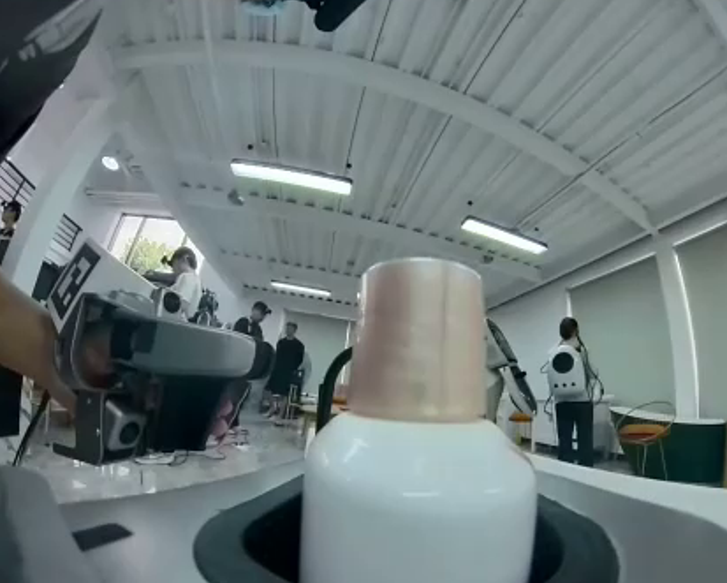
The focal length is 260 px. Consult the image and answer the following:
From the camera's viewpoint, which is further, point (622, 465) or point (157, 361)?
point (622, 465)

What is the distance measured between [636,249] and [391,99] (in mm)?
3598

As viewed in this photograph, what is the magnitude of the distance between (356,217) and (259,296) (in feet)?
11.558

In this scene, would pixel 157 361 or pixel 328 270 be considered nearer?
pixel 157 361

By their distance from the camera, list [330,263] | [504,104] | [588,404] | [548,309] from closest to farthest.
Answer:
[588,404], [504,104], [548,309], [330,263]

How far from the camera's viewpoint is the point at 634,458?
1.435 m

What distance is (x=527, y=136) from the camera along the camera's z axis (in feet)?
6.394

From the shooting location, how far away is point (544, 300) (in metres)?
4.053

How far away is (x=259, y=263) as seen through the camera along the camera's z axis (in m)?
5.374

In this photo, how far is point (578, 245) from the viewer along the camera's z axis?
321.9 centimetres

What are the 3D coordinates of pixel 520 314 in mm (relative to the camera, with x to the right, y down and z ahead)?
(3000, 370, 4560)

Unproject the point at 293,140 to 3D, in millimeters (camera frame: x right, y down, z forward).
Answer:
(-745, -1562, 2647)

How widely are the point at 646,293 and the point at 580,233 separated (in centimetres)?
123.0

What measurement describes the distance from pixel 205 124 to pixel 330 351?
4.381 metres

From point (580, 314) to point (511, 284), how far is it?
148.6 cm

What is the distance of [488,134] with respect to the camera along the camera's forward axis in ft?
7.124

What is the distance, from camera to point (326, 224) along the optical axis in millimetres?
3706

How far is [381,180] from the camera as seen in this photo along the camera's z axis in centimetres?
305.2

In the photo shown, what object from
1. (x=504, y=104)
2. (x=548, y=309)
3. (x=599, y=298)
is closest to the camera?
(x=504, y=104)

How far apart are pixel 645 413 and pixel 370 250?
14.484 feet

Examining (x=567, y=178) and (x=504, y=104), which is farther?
(x=567, y=178)

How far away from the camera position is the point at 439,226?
3.633 m

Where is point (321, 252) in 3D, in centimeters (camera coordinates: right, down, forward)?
(-76.3, -70.3, 489.0)
